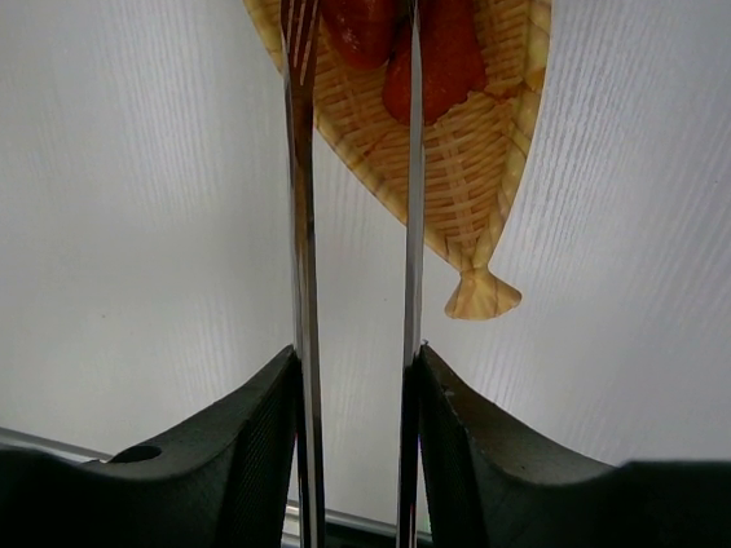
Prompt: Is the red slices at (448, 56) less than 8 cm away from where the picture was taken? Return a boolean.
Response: false

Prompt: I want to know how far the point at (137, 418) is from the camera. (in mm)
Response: about 392 mm

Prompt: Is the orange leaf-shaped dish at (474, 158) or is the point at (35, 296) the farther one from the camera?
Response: the point at (35, 296)

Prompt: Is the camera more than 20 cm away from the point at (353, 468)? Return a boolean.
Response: true

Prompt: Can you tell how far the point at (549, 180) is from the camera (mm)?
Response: about 230 mm

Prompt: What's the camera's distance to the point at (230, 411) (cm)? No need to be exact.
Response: about 9 cm

